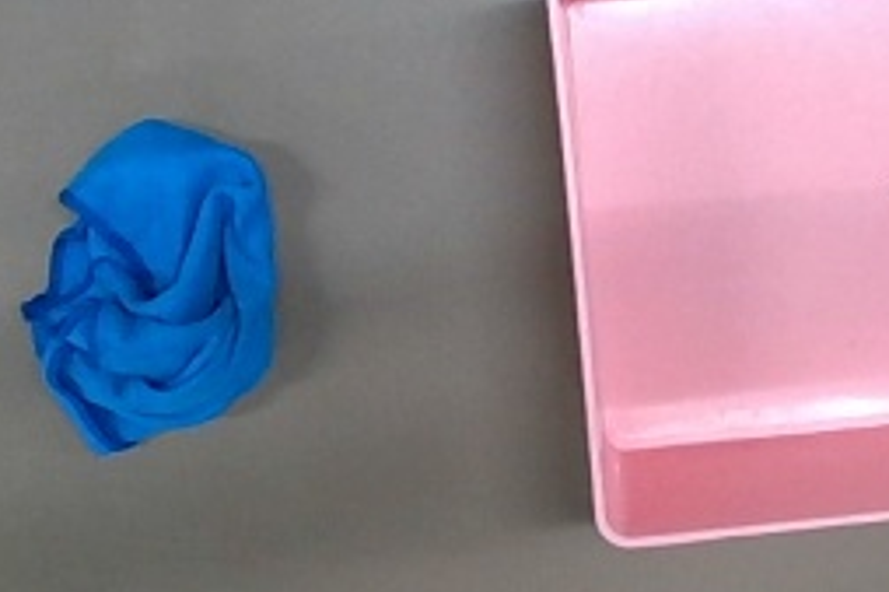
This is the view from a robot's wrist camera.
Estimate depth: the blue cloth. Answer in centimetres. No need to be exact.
59 cm
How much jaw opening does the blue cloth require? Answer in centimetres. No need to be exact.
12 cm
